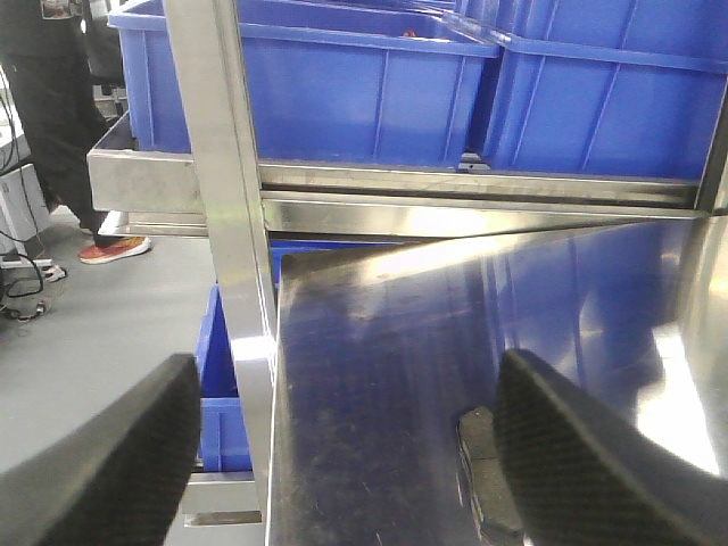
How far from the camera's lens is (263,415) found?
2.582 ft

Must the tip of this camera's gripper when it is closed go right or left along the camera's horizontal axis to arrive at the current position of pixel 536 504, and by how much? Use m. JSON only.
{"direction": "right", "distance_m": 0.033}

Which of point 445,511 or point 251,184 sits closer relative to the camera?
point 445,511

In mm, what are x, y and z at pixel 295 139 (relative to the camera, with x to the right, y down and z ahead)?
(-71, -148, 753)

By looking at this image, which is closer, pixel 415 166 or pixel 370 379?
pixel 370 379

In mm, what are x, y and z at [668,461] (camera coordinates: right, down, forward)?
(44, 29, 78)

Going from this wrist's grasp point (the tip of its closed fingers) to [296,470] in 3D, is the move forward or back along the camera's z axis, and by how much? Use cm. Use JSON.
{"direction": "forward", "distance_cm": 26.9}

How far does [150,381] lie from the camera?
102 millimetres

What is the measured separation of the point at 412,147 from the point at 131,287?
153.2 centimetres

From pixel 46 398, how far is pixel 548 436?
1723 mm

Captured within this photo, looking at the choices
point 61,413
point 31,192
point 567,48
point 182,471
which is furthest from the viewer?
point 31,192

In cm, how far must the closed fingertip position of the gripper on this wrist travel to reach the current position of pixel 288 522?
27.5

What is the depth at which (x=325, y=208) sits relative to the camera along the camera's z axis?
65.7 cm

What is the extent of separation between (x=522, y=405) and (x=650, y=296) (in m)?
0.532

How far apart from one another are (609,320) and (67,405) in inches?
56.74

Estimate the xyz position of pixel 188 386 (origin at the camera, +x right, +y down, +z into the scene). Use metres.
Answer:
(-0.031, 0.027, 0.110)

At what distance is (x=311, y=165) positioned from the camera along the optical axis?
2.249 feet

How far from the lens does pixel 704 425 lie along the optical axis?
410 millimetres

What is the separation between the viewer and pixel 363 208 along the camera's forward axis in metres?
0.664

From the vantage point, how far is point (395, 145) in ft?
2.527

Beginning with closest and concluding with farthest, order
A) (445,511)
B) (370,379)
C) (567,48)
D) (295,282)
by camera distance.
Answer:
(445,511), (370,379), (295,282), (567,48)

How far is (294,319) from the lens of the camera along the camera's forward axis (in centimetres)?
55.1

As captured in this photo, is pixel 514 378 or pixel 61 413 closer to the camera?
pixel 514 378

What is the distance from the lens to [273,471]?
0.391 metres

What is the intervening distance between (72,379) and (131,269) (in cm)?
60.3

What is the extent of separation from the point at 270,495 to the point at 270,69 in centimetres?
50.6

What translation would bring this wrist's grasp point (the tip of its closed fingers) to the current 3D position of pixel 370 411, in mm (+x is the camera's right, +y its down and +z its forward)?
(17, 95, 314)
